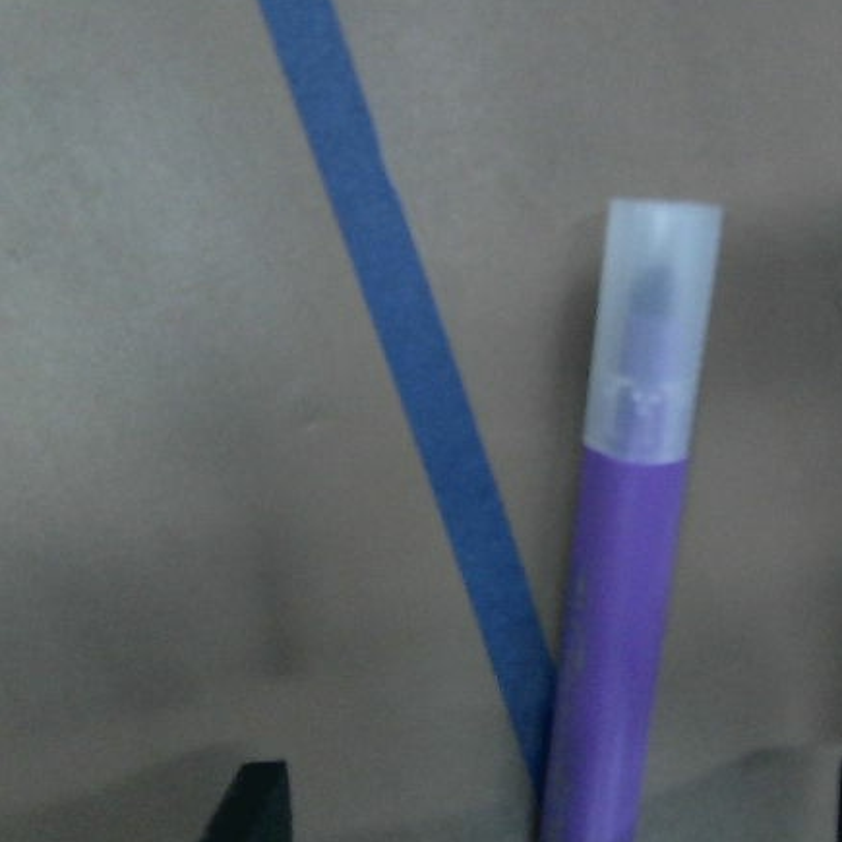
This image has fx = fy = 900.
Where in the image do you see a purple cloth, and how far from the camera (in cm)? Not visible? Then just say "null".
null

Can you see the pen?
yes

